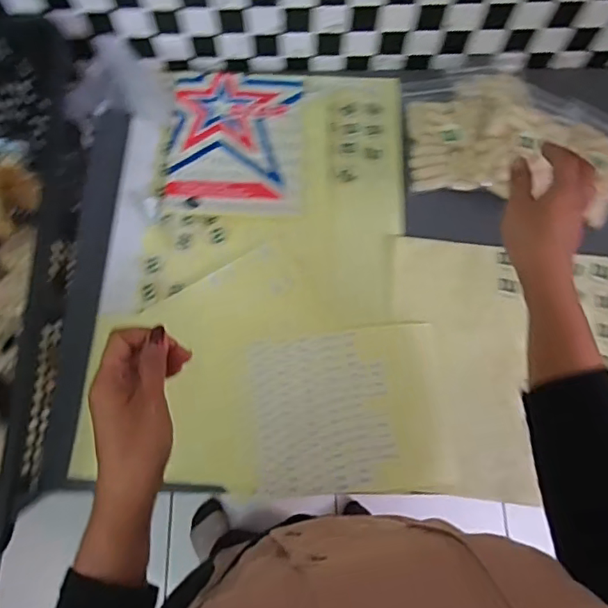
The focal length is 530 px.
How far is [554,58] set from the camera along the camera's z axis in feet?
2.133

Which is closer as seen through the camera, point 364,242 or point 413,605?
point 413,605

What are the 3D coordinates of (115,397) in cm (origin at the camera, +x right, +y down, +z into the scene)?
(-13.3, 6.5, 37.5)

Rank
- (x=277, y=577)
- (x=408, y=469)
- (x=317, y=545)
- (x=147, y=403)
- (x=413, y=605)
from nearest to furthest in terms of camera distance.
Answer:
(x=413, y=605)
(x=277, y=577)
(x=317, y=545)
(x=147, y=403)
(x=408, y=469)

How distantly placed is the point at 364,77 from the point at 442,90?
97mm

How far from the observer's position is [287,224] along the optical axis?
594mm

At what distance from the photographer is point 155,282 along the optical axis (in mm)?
572

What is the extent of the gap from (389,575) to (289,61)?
573 mm

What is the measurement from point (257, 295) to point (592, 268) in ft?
1.188

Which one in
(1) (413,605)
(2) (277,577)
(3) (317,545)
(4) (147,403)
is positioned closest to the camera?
(1) (413,605)

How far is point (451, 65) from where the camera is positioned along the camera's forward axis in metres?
0.661

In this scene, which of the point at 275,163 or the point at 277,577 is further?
the point at 275,163

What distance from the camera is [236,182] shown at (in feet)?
1.983

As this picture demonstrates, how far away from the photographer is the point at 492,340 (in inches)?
22.04

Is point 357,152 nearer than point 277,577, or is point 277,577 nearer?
point 277,577

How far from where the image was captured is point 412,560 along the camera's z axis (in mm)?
289

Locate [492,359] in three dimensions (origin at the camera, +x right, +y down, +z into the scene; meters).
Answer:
(0.191, 0.055, 0.557)

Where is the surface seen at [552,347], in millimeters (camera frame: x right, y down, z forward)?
(205, 35, 455)

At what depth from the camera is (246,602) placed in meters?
0.282

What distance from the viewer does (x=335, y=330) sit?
0.575m

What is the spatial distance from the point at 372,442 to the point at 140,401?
0.252 metres

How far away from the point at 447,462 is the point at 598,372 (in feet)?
0.549

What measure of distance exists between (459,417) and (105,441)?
34.4cm
